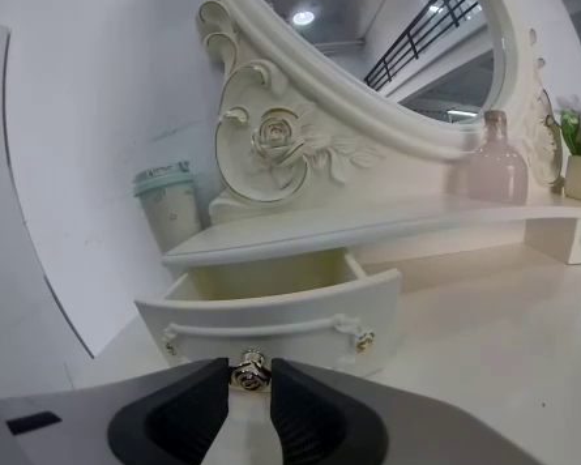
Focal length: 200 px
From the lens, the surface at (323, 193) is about 10.4 in away.
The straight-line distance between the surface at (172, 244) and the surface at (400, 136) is 12.9 in.
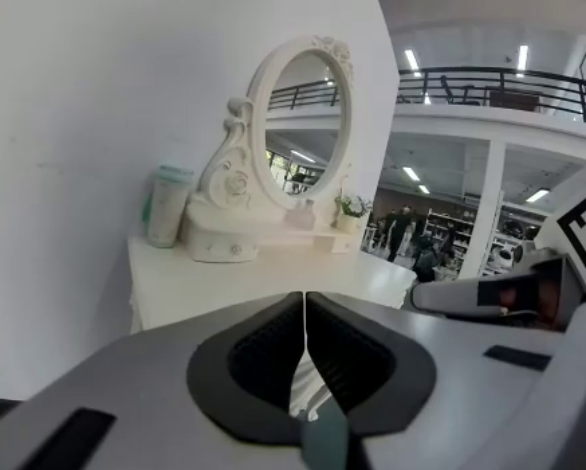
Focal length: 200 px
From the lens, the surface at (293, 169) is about 28.4 in away.
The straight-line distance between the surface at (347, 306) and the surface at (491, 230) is 122.4 in.
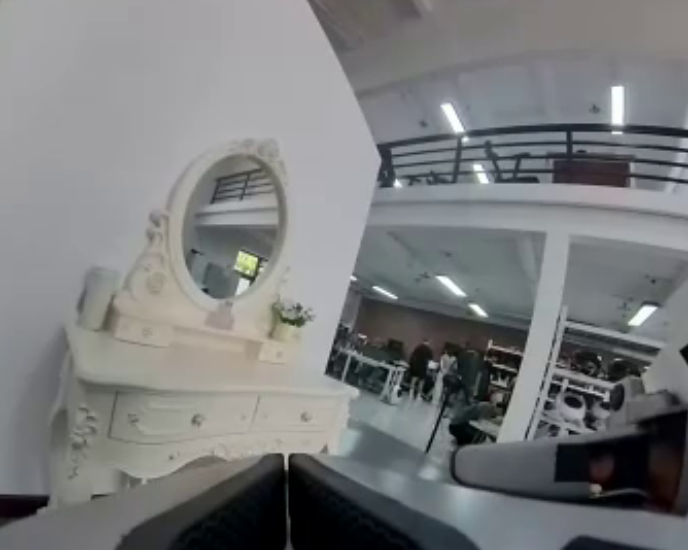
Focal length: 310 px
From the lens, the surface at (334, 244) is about 63.9 in away.
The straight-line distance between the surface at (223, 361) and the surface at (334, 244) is 34.9 in.
